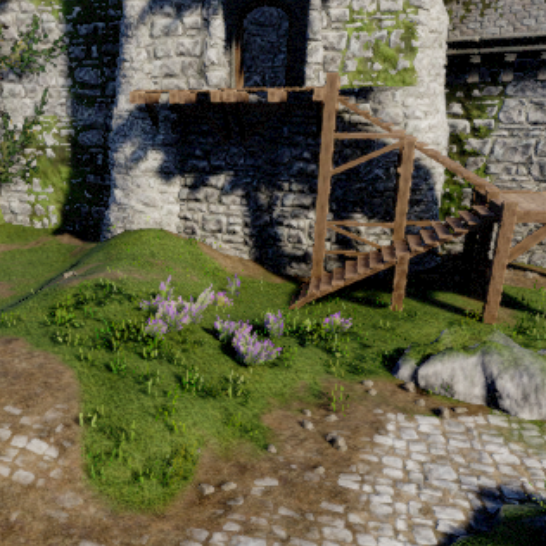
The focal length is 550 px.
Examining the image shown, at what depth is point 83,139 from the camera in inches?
919

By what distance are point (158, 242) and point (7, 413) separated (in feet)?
34.2

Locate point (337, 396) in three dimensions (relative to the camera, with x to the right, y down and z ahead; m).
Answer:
(1.28, 2.61, 11.78)

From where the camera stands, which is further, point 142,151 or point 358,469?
point 142,151

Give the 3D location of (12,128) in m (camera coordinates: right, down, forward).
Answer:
(-11.68, -6.47, 23.61)

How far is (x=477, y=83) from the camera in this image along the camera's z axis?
20.5 m

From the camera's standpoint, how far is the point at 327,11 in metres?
18.3

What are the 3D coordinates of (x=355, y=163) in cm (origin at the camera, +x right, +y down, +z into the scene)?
(231, -324, 1750)

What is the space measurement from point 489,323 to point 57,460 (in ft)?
40.1

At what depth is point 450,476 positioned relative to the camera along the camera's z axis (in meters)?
9.72

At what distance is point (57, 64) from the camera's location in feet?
74.3

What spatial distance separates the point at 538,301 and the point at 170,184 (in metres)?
12.5

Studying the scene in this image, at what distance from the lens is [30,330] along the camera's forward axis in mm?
12048

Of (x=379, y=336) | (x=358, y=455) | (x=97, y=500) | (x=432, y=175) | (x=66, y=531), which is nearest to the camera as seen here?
(x=66, y=531)

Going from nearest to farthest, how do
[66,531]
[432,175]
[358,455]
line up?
[66,531], [358,455], [432,175]

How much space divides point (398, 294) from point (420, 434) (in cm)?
626

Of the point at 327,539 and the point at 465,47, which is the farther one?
the point at 465,47

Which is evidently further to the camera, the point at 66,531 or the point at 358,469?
the point at 358,469

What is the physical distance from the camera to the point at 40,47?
22546 mm

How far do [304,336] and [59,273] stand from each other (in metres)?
9.19

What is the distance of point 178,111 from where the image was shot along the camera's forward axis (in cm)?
1987

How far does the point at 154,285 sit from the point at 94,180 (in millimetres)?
10353

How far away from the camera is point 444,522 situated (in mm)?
8562
